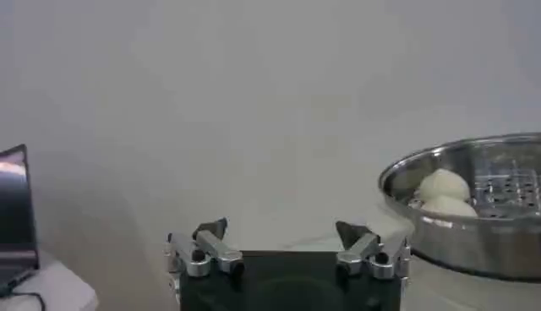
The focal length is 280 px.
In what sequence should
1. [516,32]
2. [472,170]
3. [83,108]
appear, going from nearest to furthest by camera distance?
[472,170]
[516,32]
[83,108]

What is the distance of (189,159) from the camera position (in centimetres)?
71.4

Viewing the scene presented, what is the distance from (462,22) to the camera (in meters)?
0.583

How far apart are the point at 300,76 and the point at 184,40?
0.914 feet

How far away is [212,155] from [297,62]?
1.002ft

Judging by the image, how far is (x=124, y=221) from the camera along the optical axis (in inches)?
30.26

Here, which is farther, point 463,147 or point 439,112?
point 439,112

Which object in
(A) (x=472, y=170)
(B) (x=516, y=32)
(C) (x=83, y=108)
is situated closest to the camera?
(A) (x=472, y=170)

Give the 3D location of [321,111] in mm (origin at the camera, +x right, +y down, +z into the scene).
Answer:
(127, -104, 665)

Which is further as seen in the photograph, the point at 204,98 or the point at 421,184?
the point at 204,98

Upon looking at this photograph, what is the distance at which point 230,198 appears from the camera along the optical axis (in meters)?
0.737

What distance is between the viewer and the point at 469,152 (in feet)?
1.604

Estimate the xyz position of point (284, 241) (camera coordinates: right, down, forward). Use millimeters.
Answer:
(43, 234, 762)

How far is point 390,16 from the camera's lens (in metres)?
0.593

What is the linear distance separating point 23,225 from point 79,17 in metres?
0.465

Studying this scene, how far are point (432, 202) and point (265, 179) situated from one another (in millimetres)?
400

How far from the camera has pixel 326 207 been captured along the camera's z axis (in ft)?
2.398

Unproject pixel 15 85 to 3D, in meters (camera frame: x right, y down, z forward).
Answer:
(-0.620, -0.171, 0.680)

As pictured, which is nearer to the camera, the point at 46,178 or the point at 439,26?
the point at 439,26

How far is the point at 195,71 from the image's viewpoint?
0.656m

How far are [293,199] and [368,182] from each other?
0.194 m

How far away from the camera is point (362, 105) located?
65.4 centimetres

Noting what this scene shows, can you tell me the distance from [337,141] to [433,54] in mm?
279
